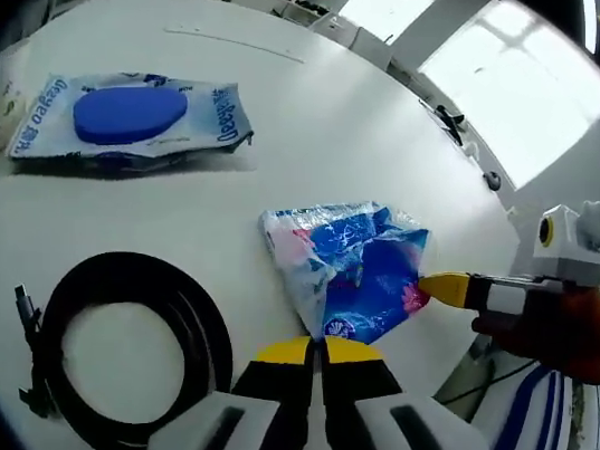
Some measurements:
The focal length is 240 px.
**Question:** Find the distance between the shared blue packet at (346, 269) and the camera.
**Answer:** 0.151 meters.

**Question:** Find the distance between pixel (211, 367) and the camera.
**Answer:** 0.094 meters.

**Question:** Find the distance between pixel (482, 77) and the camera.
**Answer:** 1.513 meters.

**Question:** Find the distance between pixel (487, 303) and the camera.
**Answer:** 0.126 meters.

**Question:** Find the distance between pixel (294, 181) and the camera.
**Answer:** 0.197 meters.

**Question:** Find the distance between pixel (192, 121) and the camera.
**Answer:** 0.164 meters.

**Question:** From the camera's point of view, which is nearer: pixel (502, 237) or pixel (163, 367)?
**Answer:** Pixel (163, 367).

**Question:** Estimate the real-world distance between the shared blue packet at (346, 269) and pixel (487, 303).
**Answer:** 0.113 meters.

